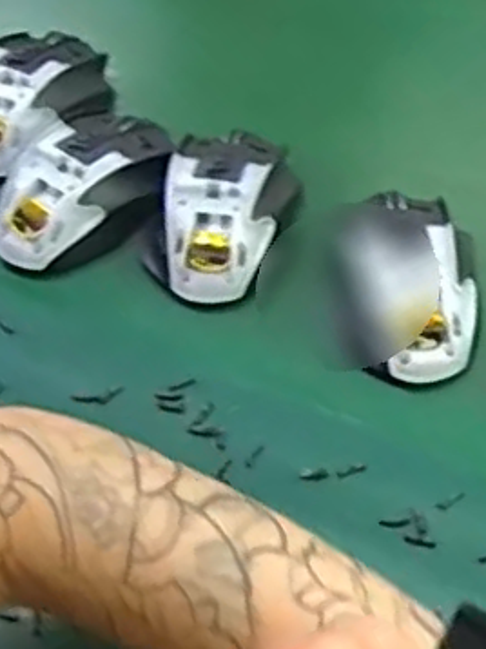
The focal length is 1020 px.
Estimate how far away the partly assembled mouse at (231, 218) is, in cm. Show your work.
Opposite edges: (256, 134), (177, 298)
Physical span ≈ 9.8 cm
Apparent span = √((256 − 177)² + (298 − 134)²) = 182 px
Distance from the camera = focal length × physical span / apparent span = 1020 × 9.8 / 182 = 54.9 cm
